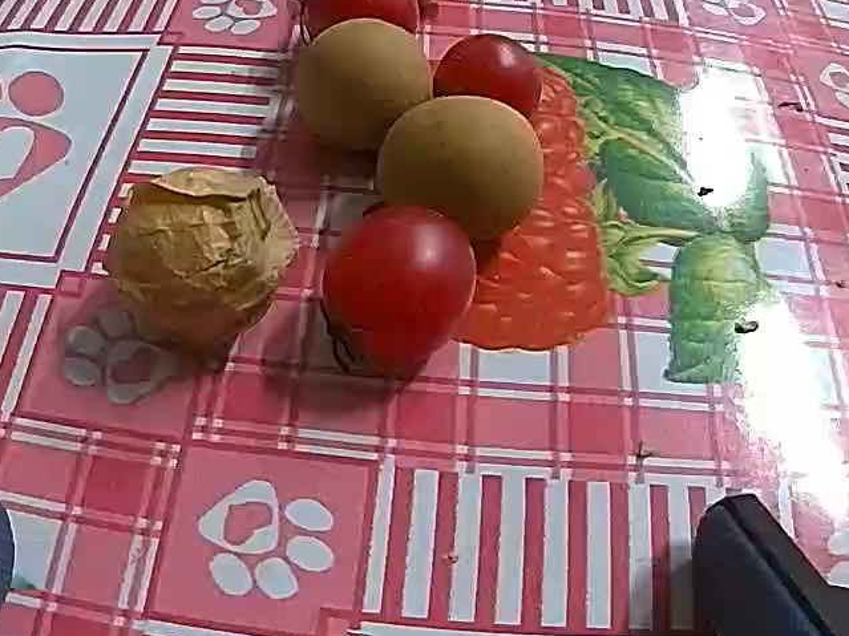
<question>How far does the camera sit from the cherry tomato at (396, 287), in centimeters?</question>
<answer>12.1 centimeters</answer>
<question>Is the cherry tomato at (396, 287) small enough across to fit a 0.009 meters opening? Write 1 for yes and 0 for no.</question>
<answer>0</answer>
